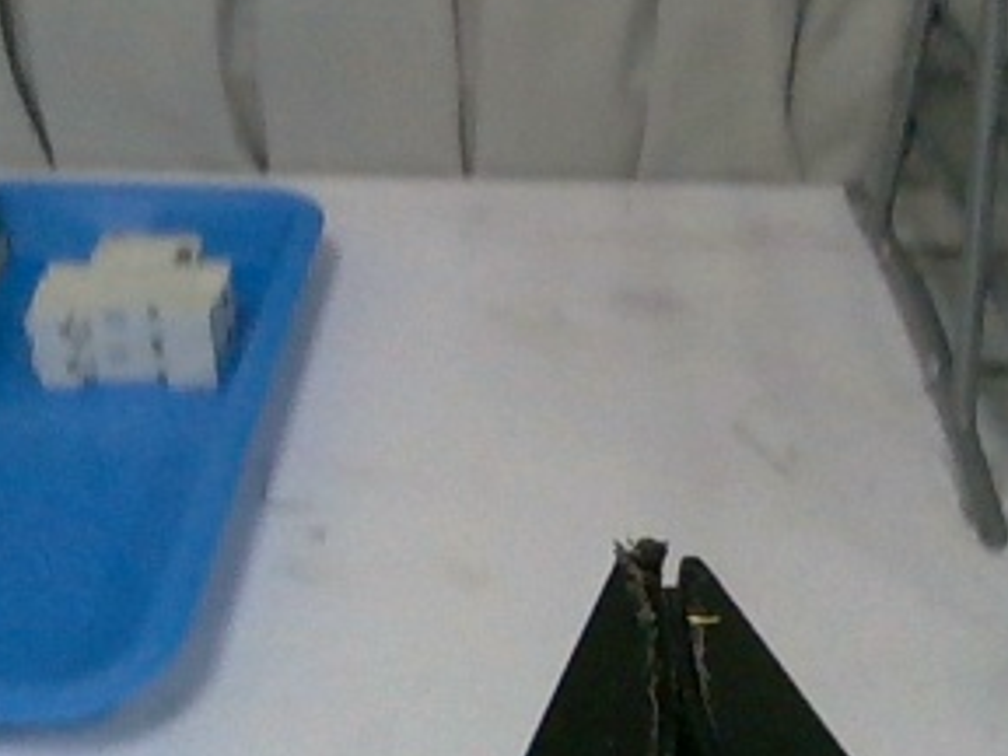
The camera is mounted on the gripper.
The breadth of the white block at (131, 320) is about eight centimetres.
